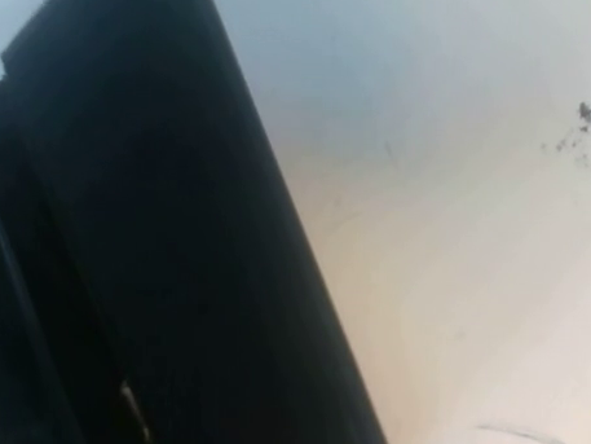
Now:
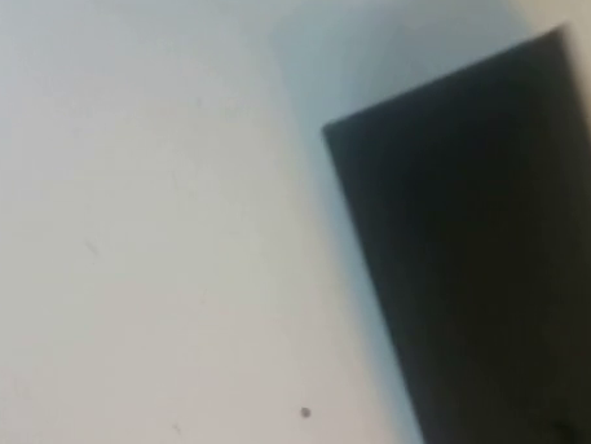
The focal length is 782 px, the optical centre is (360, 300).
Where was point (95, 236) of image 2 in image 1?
out of view
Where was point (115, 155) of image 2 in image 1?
out of view
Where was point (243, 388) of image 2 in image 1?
out of view
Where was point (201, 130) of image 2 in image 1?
out of view
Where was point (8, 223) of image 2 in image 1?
out of view
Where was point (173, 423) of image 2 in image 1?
out of view
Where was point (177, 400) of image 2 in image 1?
out of view
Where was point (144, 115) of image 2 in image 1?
out of view
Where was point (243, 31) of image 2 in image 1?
out of view
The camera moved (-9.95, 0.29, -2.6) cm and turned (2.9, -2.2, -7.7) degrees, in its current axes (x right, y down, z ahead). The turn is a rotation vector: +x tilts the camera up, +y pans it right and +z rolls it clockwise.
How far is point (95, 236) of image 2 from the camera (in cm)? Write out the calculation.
Same point in image 1: out of view, so can't triangulate
Depth ≈ 27.2 cm
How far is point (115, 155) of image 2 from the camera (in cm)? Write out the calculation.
Same point in image 1: out of view, so can't triangulate
Depth ≈ 26.8 cm
